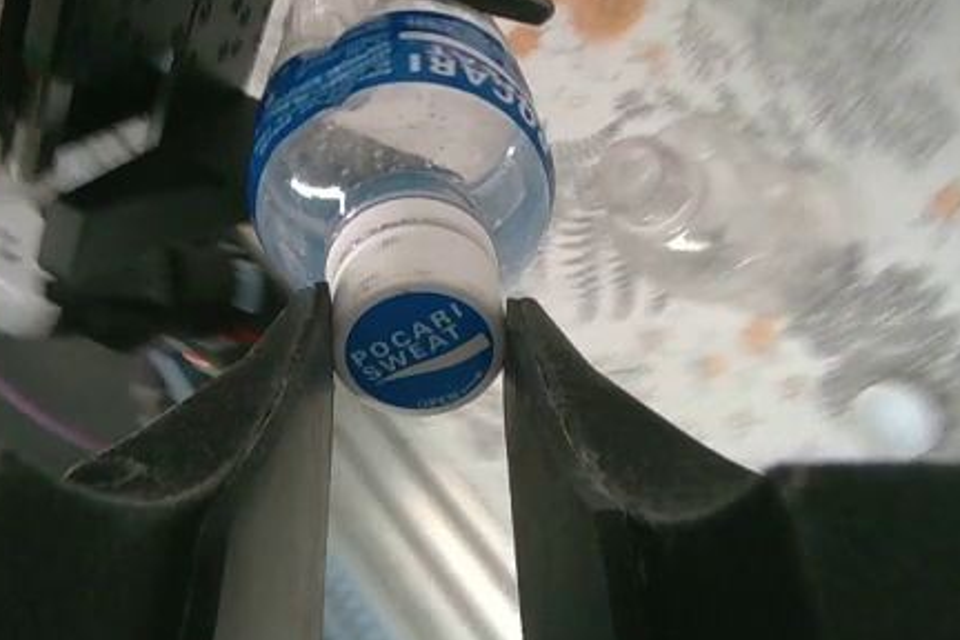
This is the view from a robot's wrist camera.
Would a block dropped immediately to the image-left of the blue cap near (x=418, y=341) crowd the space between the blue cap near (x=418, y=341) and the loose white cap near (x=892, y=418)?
no
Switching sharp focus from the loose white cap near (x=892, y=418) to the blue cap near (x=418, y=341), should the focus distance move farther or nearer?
nearer
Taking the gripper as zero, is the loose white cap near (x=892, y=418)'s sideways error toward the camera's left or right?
right
